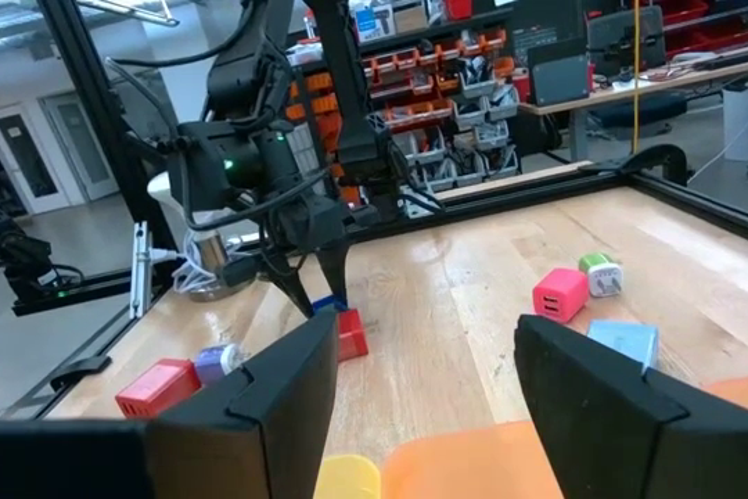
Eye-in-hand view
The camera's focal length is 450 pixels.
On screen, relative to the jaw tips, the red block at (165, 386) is lower.
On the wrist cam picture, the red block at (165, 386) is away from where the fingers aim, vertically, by 19 cm down.
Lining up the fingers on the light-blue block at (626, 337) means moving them 16 cm right and 11 cm down.
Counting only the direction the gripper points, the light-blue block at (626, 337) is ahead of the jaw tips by 17 cm.
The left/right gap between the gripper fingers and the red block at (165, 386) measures 20 cm left.
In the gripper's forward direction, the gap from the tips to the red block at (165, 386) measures 23 cm.
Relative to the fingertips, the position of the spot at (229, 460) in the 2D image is lower.
